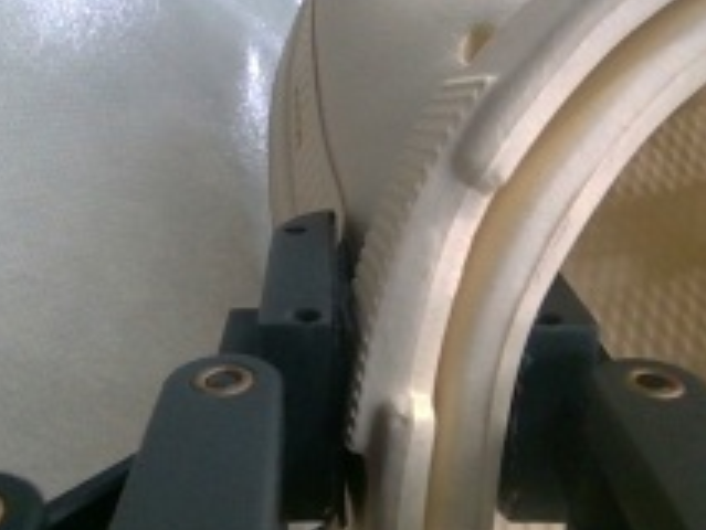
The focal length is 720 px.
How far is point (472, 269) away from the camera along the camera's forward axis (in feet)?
0.250

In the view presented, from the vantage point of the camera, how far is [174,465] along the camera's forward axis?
0.061 metres

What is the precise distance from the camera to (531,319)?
7.7cm

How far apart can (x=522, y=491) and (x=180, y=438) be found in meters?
0.041

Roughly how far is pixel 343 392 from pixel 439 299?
1.6 centimetres

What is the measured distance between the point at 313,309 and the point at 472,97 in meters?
0.029

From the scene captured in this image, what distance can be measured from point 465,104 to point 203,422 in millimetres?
41

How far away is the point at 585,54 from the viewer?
74mm

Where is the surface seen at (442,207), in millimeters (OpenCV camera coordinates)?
(9, -6, 75)

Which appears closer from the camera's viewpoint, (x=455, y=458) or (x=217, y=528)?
(x=217, y=528)

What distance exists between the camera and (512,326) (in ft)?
0.249

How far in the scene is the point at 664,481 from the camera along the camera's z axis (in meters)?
0.059

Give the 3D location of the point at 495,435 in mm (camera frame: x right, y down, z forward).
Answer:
(15, 18, 76)

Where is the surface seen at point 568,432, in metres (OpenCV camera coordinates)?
(0.024, 0.019, 0.081)

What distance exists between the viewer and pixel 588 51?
0.242ft

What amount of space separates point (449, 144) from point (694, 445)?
37 mm

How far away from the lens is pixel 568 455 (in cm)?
8.1

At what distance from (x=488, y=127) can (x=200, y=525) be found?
46 millimetres

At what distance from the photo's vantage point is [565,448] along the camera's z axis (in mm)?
82

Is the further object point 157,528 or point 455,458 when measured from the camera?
point 455,458
